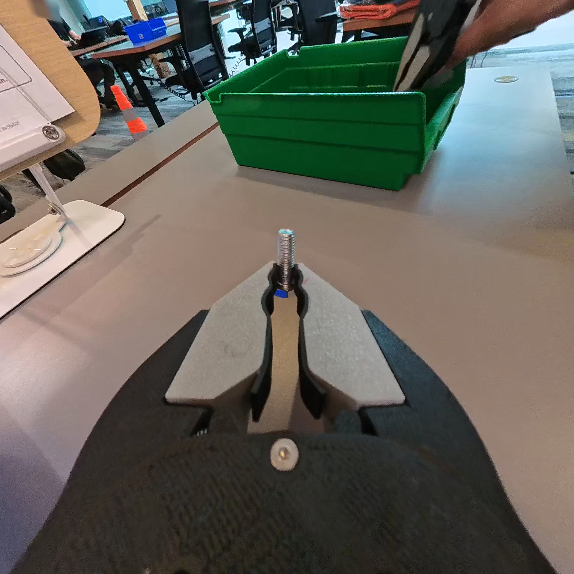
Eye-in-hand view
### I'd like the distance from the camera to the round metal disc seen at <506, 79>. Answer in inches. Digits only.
17.4

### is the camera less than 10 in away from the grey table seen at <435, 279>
Yes

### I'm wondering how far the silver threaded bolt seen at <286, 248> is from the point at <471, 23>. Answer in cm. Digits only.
35.0

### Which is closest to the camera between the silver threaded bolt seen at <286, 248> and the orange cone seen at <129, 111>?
silver threaded bolt

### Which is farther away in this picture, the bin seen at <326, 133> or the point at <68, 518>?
bin seen at <326, 133>

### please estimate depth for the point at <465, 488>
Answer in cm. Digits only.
4.9

